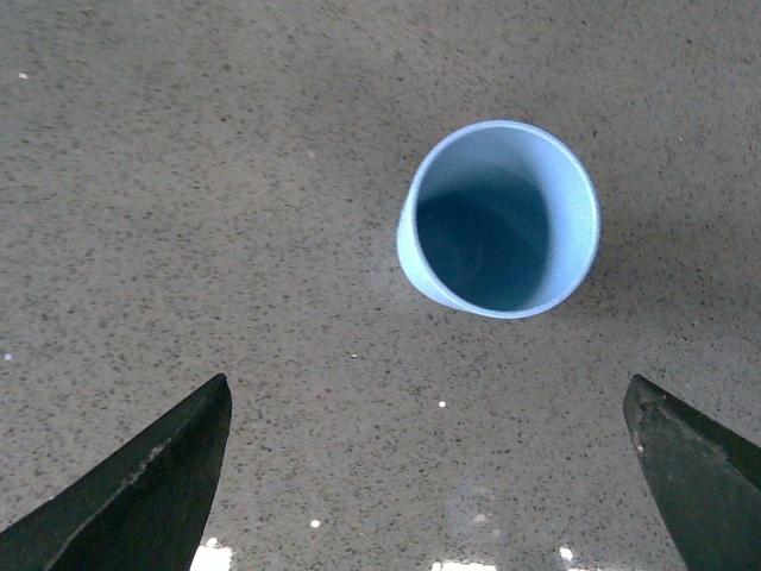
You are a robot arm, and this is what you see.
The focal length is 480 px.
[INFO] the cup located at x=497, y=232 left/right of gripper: Right
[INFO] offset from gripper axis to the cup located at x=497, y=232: 5.9 cm to the right, 3.8 cm down
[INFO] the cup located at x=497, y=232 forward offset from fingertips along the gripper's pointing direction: 17.7 cm
